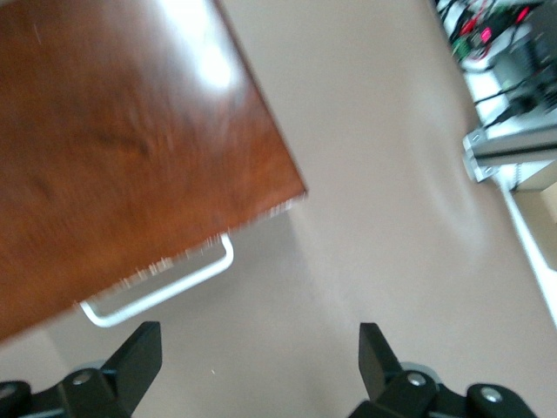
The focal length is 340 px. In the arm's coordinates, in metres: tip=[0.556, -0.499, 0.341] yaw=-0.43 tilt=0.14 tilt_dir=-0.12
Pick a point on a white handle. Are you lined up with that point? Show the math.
White handle: pixel (145, 302)
Spot straight below the gripper: (244, 243)
Offset right in the picture ≈ -0.148 m
Offset up in the picture ≈ -0.082 m
Picture right, in the arm's axes = (cos(yaw), sin(yaw)) = (cos(-0.43), sin(-0.43)) = (0.909, -0.417)
Picture up, in the arm's axes = (-sin(yaw), cos(yaw)) = (0.417, 0.909)
Move = offset right · picture right + offset up · picture up = -0.148 · (0.909, -0.417) + (-0.082) · (0.417, 0.909) = (-0.169, -0.013) m
Target = tip + move = (0.556, -0.499) + (-0.169, -0.013) = (0.387, -0.512) m
Length of the move = √((-0.169)² + (-0.013)²) = 0.169 m
Lined up (within 0.02 m)? 0.169 ≥ 0.02, so no
